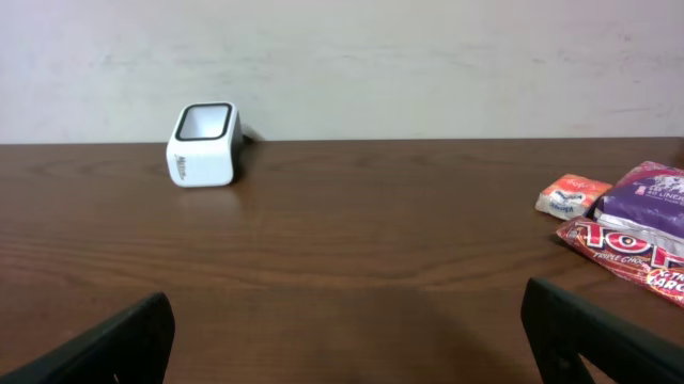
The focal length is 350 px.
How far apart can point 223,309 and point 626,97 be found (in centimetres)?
67.1

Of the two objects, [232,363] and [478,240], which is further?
[478,240]

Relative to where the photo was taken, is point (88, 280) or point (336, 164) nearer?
point (88, 280)

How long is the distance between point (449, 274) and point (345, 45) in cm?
37.9

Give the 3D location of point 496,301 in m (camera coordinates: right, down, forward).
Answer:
(0.138, 0.097, 0.302)

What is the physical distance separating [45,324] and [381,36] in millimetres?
525

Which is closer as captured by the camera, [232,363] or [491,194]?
[232,363]

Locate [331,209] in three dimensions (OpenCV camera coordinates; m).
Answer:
(-0.009, 0.024, 0.432)

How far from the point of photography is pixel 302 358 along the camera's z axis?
0.859 feet

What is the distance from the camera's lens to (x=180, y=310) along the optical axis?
30.5cm

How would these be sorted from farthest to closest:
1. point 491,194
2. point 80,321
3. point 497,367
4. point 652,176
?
point 491,194 → point 652,176 → point 80,321 → point 497,367

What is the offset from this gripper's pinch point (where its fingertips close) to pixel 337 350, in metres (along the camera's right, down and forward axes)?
(-0.001, 0.089, 0.172)

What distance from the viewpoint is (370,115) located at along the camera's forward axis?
0.59 m

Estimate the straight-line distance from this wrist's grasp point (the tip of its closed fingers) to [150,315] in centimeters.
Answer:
4.8

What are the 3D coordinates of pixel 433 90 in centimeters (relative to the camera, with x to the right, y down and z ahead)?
(15.4, -16.4, 56.3)

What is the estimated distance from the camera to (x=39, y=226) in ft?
1.38

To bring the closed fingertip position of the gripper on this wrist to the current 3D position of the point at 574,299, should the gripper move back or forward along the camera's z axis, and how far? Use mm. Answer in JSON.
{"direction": "back", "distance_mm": 18}

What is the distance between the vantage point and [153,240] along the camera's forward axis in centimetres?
39.1

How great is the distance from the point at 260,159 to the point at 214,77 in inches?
6.18

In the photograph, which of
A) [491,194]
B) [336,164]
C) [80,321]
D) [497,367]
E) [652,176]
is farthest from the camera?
[336,164]

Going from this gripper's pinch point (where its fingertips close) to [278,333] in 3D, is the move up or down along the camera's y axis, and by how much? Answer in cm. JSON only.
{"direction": "down", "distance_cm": 8.2}

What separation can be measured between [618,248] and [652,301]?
4.9cm

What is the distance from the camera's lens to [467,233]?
383 millimetres

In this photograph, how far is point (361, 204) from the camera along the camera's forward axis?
43.9 centimetres

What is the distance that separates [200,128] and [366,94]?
264 mm

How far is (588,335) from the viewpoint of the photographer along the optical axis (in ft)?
0.23

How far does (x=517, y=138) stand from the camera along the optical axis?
1.961 ft
